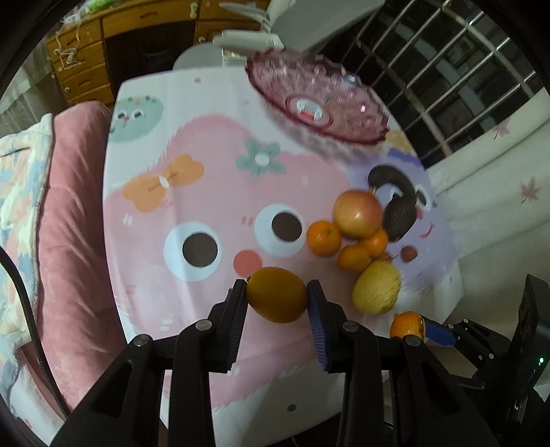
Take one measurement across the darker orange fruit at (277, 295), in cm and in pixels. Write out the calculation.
Real size ≈ 3.1 cm
Edges: (277, 267), (277, 323)
Size in the image = 323 - 267 = 56 px
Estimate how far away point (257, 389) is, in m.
0.20
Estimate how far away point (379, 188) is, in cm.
34.4
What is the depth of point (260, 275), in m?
0.11
